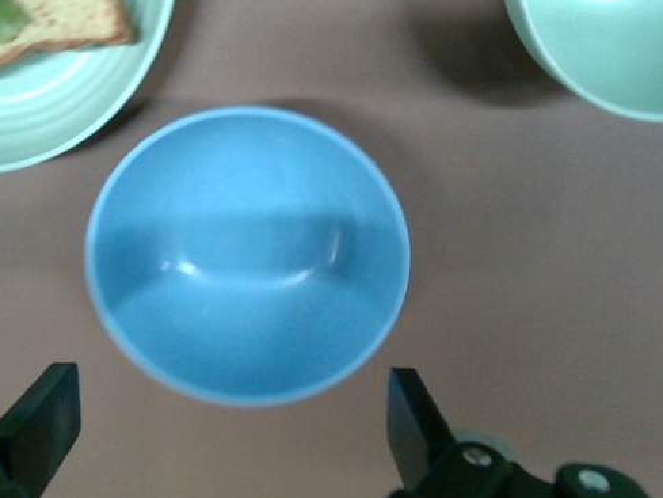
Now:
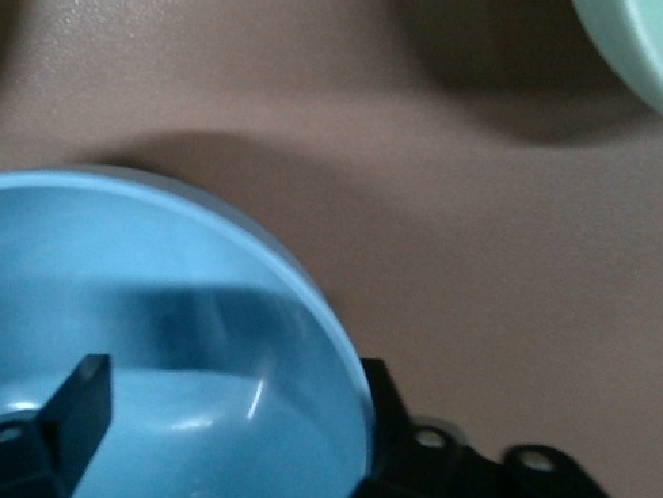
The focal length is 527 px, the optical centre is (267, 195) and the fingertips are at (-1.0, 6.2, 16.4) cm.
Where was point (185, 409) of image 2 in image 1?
[281, 276]
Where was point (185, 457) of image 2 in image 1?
[281, 303]
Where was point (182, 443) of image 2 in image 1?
[281, 296]
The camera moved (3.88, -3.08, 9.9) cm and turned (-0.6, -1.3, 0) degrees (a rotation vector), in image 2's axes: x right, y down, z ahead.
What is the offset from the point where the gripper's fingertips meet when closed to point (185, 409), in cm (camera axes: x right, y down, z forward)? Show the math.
Match in image 1: (281, 276)
Lens distortion: small
Corrected for the turn = (281, 276) rotated by (0.6, 1.3, 0) degrees = (293, 270)
Disparity in y = 270 − 409 = -139 px
Pixels from centre = 270 − 195 = 75 px
Depth = (focal length × move down − pixels from centre × move ahead) ÷ disparity = (527 × (-3.08) − 75 × 9.9) ÷ (-139) = (-1623.16 − 742.5) ÷ (-139) = -2365.66 ÷ (-139) = 17.0 cm
Right of the camera = (x − centre x) × depth ÷ focal length = (185 − 267) × 17.0 ÷ 527 = -2.6 cm
Down from the camera = (y − centre y) × depth ÷ focal length = (409 − 195) × 17.0 ÷ 527 = 6.9 cm
Offset = (right, down, depth) − fingertips = (-2.6, 6.9, 17.0) − (-1.0, 6.2, 16.4) = (-1.6, 0.7, 0.6) cm
Between the fingers? maybe
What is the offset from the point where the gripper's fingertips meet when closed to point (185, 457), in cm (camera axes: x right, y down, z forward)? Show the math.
Match in image 1: (281, 303)
Lens distortion: small
Corrected for the turn = (281, 303) rotated by (0.6, 1.3, 0) degrees = (293, 297)
Disparity in y = 297 − 457 = -160 px
Pixels from centre = 297 − 195 = 102 px
Depth = (focal length × move down − pixels from centre × move ahead) ÷ disparity = (527 × (-3.08) − 102 × 9.9) ÷ (-160) = (-1623.16 − 1009.8) ÷ (-160) = -2632.96 ÷ (-160) = 16.5 cm
Right of the camera = (x − centre x) × depth ÷ focal length = (185 − 267) × 16.5 ÷ 527 = -2.6 cm
Down from the camera = (y − centre y) × depth ÷ focal length = (457 − 195) × 16.5 ÷ 527 = 8.2 cm
Offset = (right, down, depth) − fingertips = (-2.6, 8.2, 16.5) − (-1.0, 6.2, 16.4) = (-1.6, 2.0, 0.1) cm
Between the fingers? no
